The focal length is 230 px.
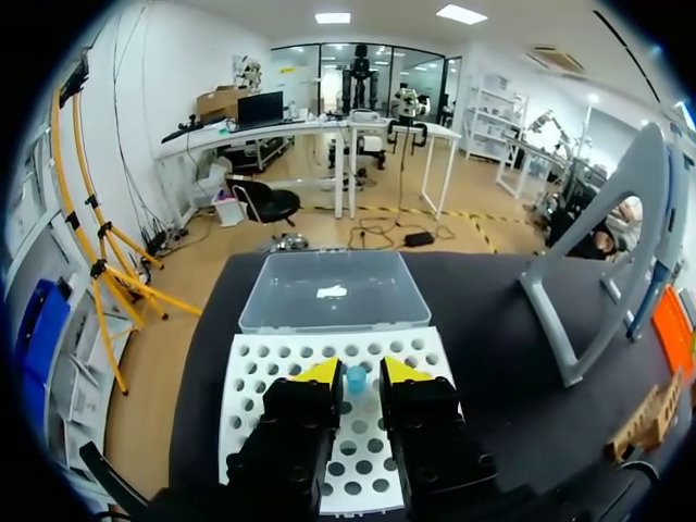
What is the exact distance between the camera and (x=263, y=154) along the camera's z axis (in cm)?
241.2

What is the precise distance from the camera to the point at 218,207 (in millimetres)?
1518

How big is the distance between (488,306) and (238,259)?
31.3cm

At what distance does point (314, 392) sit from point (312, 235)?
158.6cm

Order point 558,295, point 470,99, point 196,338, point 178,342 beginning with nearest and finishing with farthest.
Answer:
point 196,338 < point 558,295 < point 178,342 < point 470,99

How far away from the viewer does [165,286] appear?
46.40 inches

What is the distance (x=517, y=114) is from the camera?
294.5 centimetres

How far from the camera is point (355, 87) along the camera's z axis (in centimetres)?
207.2

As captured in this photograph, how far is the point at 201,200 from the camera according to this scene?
5.861 feet

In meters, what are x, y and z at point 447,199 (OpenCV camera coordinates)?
(0.883, -0.736, 2.137)

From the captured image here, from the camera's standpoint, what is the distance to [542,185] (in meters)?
3.141

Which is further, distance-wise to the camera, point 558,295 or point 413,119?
point 413,119

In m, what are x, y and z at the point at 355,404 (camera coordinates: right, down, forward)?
(-0.002, 0.067, 0.105)

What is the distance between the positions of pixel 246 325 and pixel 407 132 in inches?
59.51

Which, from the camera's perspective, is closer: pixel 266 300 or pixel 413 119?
pixel 266 300

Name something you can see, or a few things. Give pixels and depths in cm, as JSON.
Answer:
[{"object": "white tip box", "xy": [255, 376], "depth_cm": 10.9}]

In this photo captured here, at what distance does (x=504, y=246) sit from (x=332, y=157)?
2.102 metres

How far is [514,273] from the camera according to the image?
0.277m
